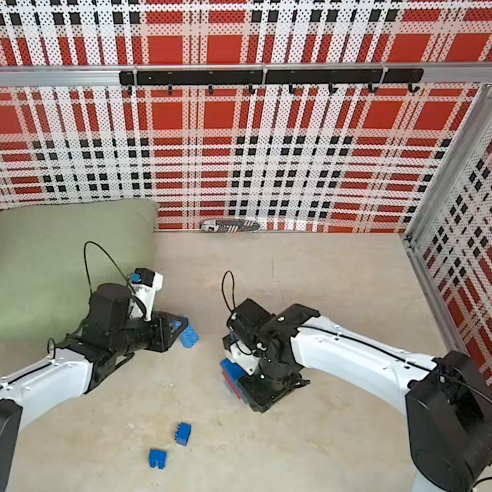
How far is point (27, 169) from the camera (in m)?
1.12
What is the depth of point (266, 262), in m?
1.19
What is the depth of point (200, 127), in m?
1.04
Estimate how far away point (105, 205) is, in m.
1.21
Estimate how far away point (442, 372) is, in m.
0.51
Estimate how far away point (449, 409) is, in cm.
47.2
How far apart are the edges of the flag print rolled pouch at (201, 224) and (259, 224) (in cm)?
15.7
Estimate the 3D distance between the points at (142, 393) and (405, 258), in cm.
77.8
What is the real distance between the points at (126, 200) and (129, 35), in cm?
42.4
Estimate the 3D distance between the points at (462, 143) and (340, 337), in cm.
71.4
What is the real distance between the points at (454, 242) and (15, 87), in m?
1.07
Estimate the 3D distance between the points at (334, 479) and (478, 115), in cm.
80.3
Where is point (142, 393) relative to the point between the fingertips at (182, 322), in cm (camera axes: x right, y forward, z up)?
-8.3, 5.7, -15.3
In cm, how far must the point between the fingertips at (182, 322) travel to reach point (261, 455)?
29.4
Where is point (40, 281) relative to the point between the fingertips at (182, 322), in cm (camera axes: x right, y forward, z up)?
-30.2, 8.4, 8.0
